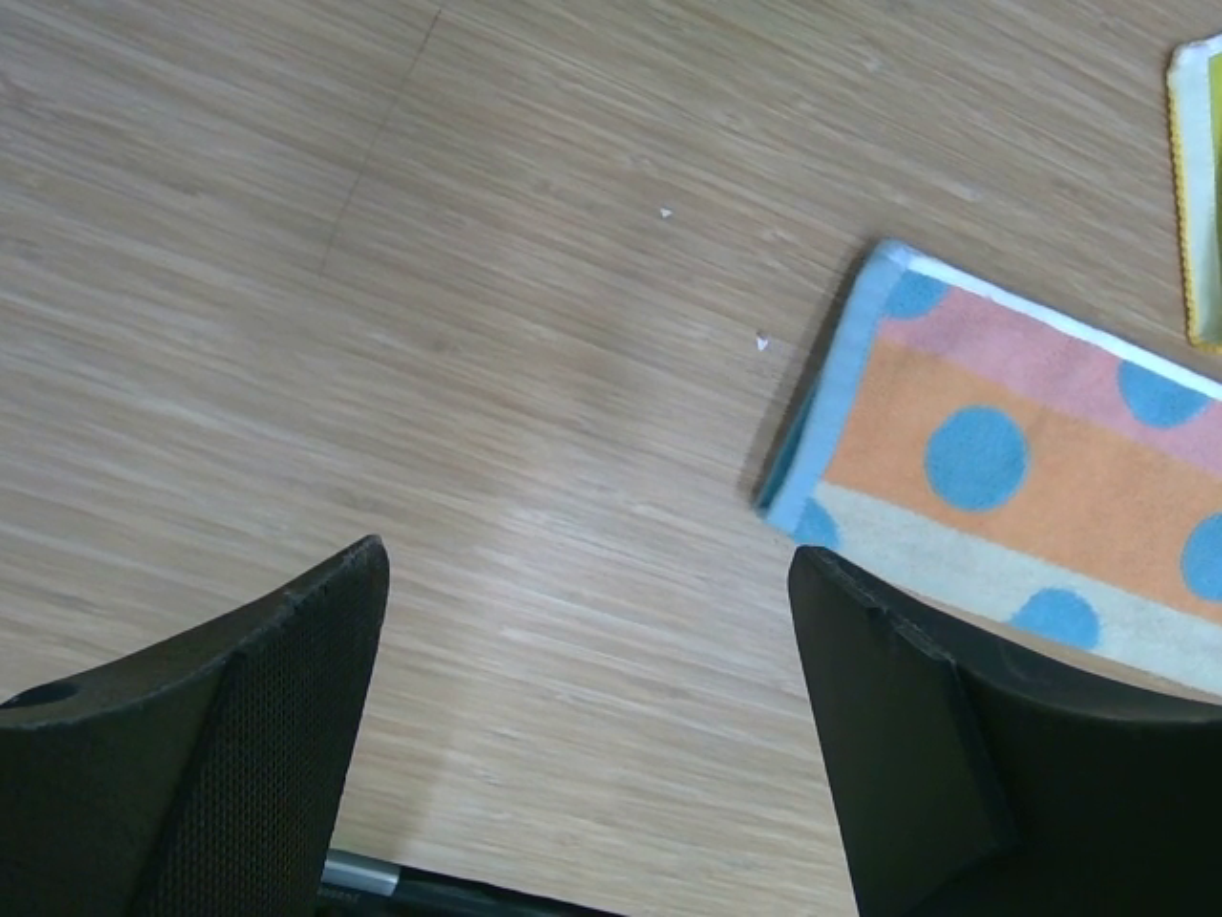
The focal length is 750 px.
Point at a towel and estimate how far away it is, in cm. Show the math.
Location: (1007, 459)
Edge pixels: (981, 613), (1103, 333)
Size in the image = sqrt((1103 - 981)**2 + (613 - 333)**2) = 305 px
True size ~ 13.2 cm
Depth = focal length * true size / size in the image = 750 * 13.2 / 305 = 32.5 cm
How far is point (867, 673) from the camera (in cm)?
10.7
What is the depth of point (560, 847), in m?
0.34
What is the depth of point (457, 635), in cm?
30.9
